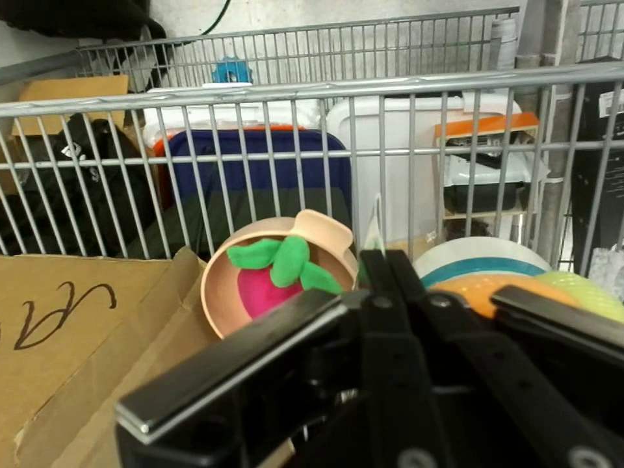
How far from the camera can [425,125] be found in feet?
2.339

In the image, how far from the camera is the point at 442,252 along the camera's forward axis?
13.20 inches

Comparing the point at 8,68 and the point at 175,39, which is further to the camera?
the point at 175,39

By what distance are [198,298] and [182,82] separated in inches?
30.95

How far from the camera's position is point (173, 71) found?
102.3 cm

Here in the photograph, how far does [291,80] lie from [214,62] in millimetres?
168

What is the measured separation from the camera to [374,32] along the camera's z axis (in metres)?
0.873

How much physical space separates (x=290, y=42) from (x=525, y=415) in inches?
37.70

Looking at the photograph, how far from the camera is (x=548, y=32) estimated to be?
0.759 metres

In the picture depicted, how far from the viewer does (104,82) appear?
79.7 centimetres

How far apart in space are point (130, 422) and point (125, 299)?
0.285m

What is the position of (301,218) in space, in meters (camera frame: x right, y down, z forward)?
(-0.007, -0.010, 0.308)

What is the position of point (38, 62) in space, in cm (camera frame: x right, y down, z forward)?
(-50.0, -31.4, 86.5)

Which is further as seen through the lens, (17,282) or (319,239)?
(17,282)

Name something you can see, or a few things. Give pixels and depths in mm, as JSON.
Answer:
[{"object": "cardboard box", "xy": [19, 364], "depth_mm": 291}, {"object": "peach-pink bowl", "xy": [322, 227], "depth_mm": 307}, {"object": "purple toy", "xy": [262, 291], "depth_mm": 344}]

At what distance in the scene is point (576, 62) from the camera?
0.812 meters

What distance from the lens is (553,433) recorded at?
0.242 ft

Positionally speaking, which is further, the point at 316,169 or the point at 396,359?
the point at 316,169
